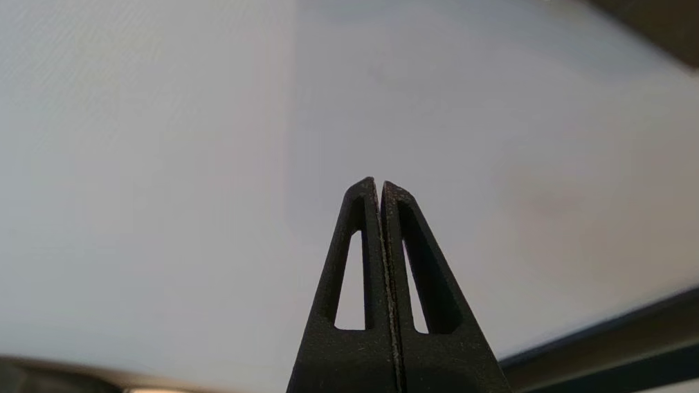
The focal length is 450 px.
So is the surface at 577,268 further from the camera than 30 inches, would you say? Write 1 for yes and 0 for no. Answer: 0
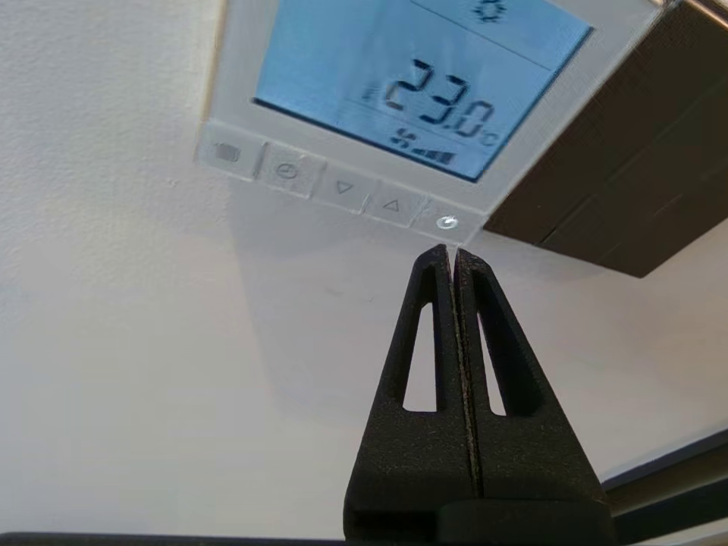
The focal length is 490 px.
So is the switch plate at 672,152 further from the camera than 9.9 inches, would you say? Write 1 for yes and 0 for no. Answer: 0
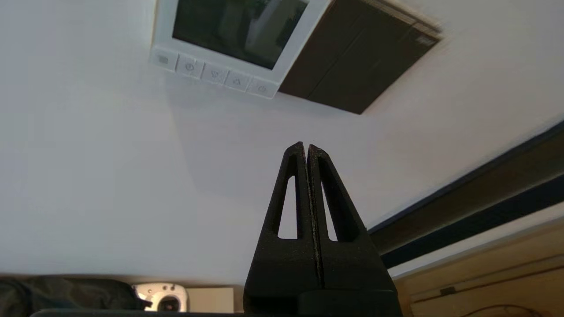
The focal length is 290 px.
So is the surface at 116,146 further from the camera than 5.5 inches, would you say? Write 1 for yes and 0 for no. Answer: 1
